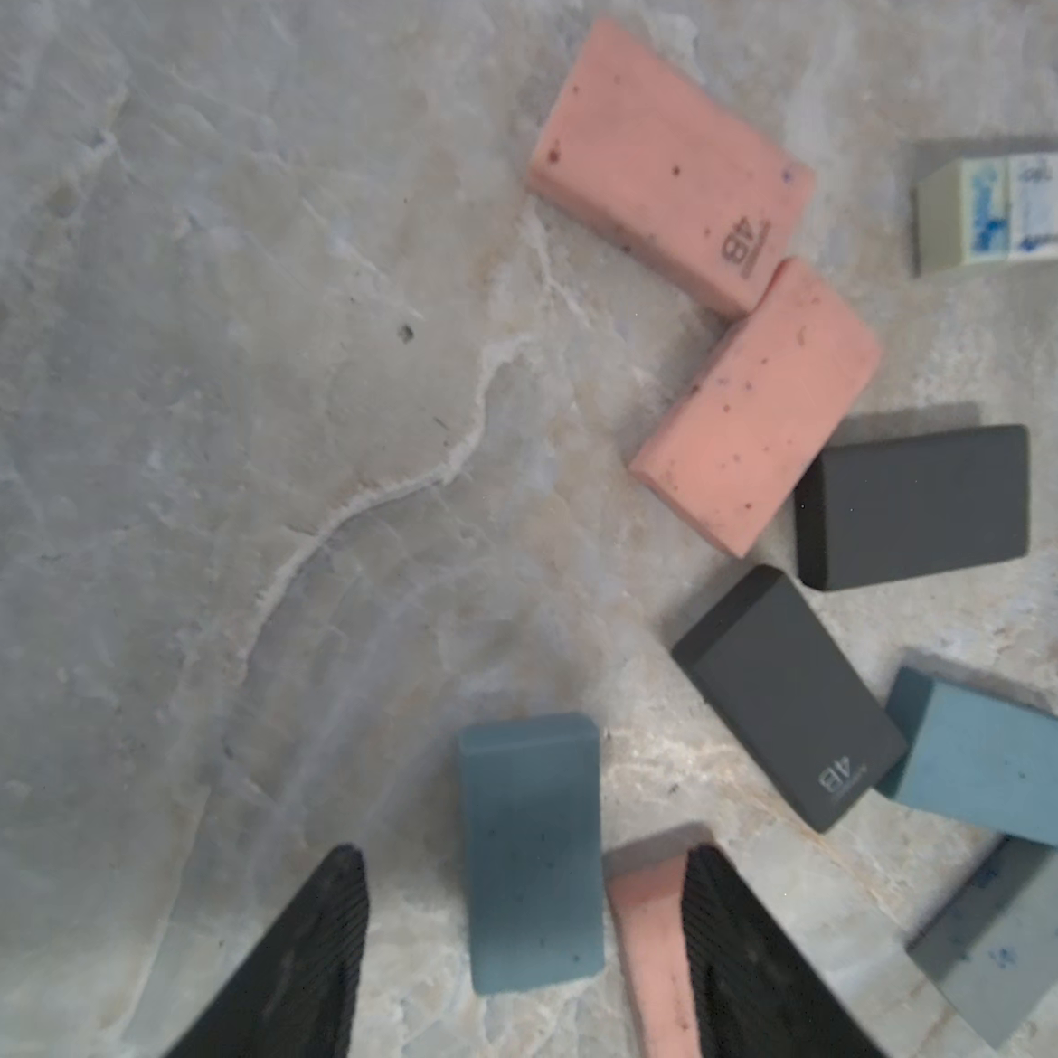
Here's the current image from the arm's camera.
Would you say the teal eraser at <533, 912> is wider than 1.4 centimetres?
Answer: Yes.
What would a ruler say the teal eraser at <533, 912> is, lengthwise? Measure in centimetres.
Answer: 5 centimetres.
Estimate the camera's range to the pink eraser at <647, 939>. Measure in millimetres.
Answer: 113 millimetres.
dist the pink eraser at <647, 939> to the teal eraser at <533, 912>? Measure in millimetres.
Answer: 23 millimetres.
